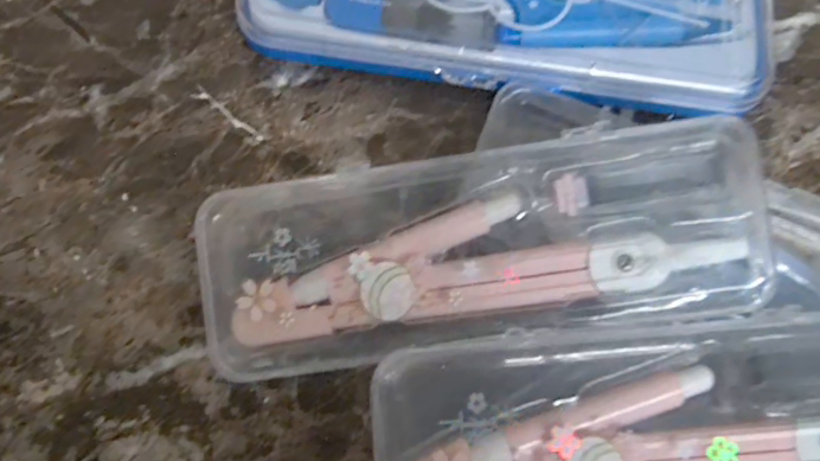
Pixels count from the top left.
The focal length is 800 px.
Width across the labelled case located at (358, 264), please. Maybe 1.6 in.
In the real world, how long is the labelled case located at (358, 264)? 5.4 in or so.
